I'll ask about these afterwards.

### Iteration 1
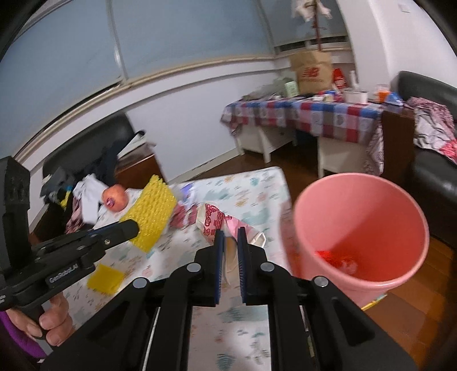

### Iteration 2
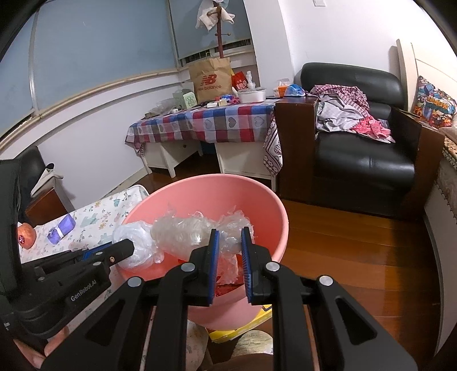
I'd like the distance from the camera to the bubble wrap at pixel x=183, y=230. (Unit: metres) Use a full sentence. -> The camera is separated from the bubble wrap at pixel x=183, y=230 by 0.144 m.
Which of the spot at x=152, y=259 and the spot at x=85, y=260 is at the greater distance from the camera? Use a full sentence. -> As for the spot at x=152, y=259 and the spot at x=85, y=260, the farther away is the spot at x=152, y=259.
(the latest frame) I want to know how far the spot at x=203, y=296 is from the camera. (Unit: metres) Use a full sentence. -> The spot at x=203, y=296 has a depth from the camera of 0.064 m.
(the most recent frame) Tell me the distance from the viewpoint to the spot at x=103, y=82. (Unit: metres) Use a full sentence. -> The camera is separated from the spot at x=103, y=82 by 0.999 m.
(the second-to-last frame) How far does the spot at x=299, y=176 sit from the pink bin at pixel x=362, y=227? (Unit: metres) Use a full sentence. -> The distance of the pink bin at pixel x=362, y=227 from the spot at x=299, y=176 is about 0.967 m.
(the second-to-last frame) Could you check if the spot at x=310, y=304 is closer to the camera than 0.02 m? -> No
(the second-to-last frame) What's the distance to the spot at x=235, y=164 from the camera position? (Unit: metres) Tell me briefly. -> The spot at x=235, y=164 is at a depth of 1.653 m.
